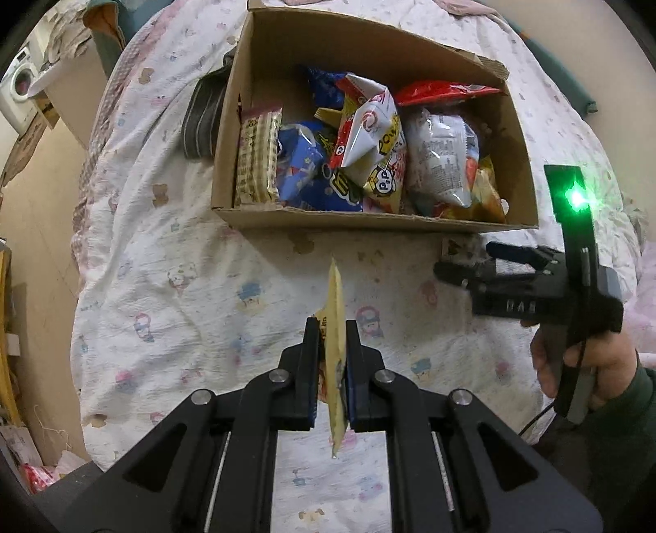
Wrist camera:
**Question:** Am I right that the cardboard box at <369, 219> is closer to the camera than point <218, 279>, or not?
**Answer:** Yes

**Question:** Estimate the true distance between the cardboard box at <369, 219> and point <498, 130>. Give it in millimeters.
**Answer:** 218 millimeters

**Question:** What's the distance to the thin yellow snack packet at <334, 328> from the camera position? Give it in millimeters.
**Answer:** 95 millimeters

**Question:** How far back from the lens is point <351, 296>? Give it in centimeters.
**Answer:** 20.9 centimeters

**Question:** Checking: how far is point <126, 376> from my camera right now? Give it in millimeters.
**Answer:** 151 millimeters

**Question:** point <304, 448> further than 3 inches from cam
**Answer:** Yes

